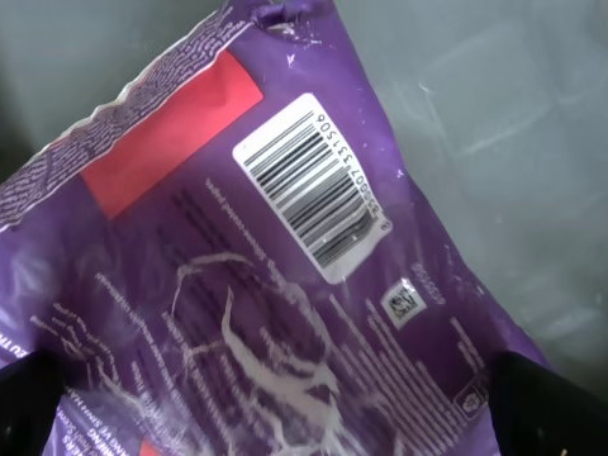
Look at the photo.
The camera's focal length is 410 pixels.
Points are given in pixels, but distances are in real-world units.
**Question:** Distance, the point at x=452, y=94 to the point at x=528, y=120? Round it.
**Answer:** 3cm

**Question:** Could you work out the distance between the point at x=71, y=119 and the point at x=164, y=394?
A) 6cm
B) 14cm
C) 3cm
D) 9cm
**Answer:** D) 9cm

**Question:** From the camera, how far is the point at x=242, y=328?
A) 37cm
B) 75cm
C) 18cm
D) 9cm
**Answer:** D) 9cm

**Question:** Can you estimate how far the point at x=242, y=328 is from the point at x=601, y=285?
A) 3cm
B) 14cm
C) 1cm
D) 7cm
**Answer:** B) 14cm

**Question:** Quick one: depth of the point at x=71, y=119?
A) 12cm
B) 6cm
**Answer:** A) 12cm

